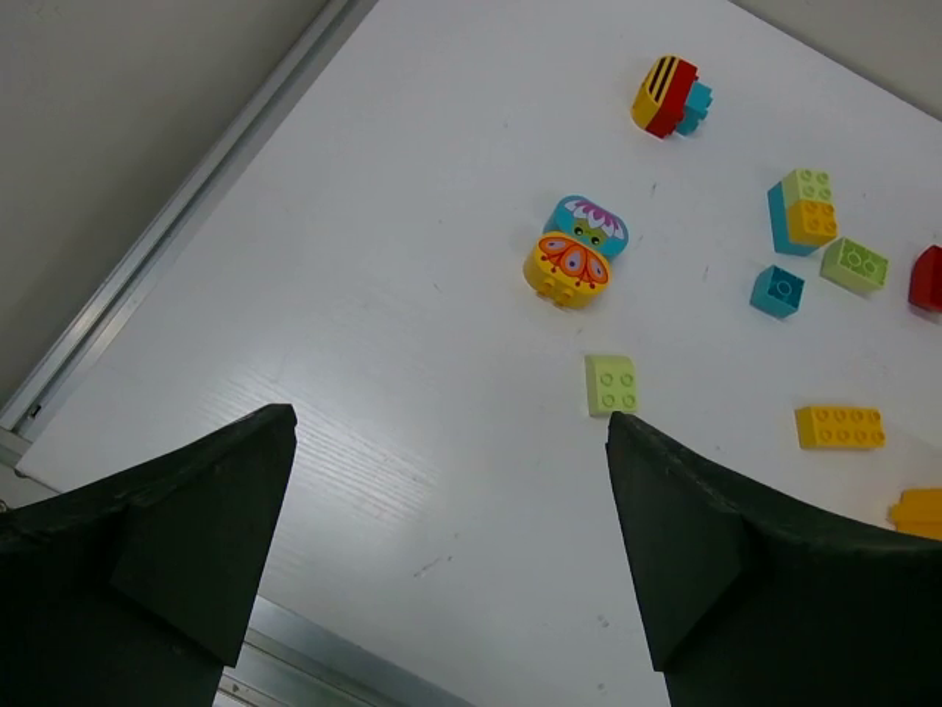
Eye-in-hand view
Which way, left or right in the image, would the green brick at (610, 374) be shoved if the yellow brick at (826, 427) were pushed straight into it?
left
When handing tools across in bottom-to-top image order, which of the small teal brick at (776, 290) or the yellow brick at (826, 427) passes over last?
the small teal brick
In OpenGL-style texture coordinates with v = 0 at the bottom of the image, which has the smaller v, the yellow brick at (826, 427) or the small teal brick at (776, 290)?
the yellow brick
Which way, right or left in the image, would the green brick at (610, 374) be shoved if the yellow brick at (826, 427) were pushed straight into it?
left
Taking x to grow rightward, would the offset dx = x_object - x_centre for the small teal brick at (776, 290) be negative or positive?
positive
